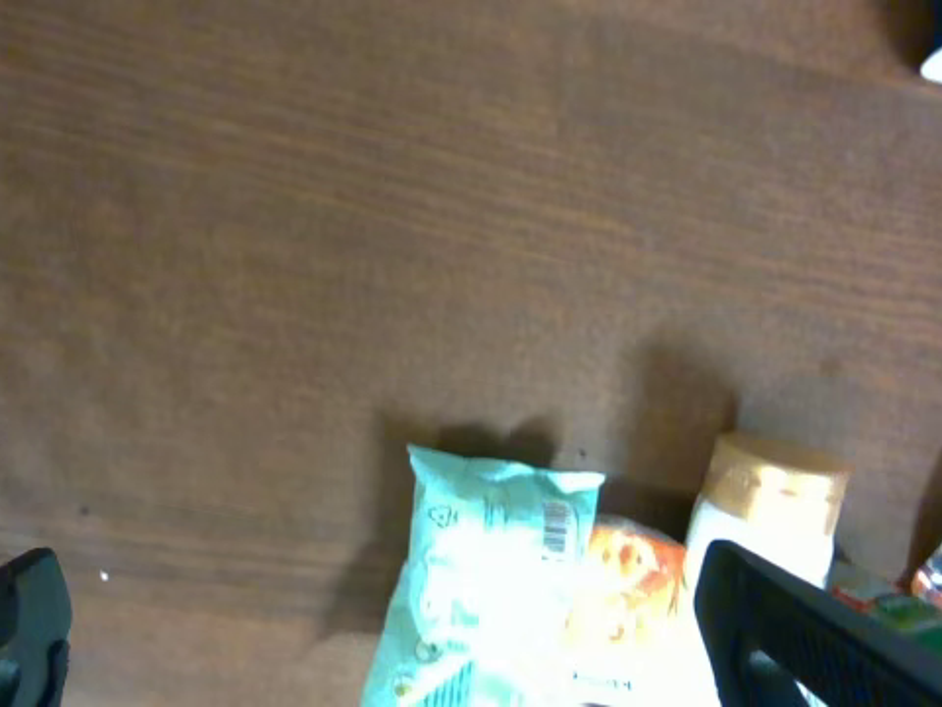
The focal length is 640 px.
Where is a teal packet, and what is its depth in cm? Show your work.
Location: (473, 651)
Edge pixels: (400, 577), (571, 602)
Size in the image = √((571 − 400)² + (602 − 577)²) = 173 px
True size ≈ 6.9 cm
Depth = focal length × true size ÷ size in the image = 640 × 6.9 ÷ 173 = 25.5 cm
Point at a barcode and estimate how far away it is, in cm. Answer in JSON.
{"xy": [556, 513], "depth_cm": 25.4}
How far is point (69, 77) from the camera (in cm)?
24.6
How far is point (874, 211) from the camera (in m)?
0.29
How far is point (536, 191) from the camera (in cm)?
27.1
